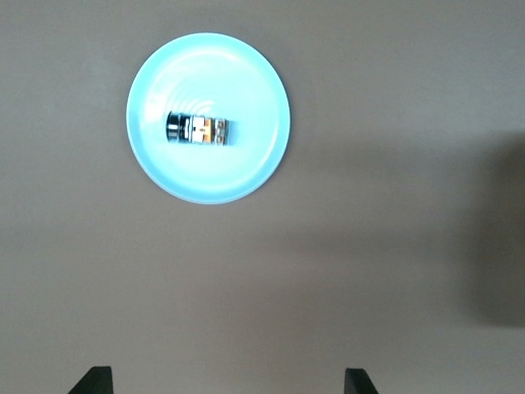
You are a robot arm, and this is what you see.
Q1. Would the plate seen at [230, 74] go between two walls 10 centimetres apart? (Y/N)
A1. N

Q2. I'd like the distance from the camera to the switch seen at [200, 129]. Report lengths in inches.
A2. 16.8

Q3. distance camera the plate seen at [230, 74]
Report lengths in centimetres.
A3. 44.2

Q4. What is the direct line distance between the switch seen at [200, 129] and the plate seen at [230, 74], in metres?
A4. 0.075

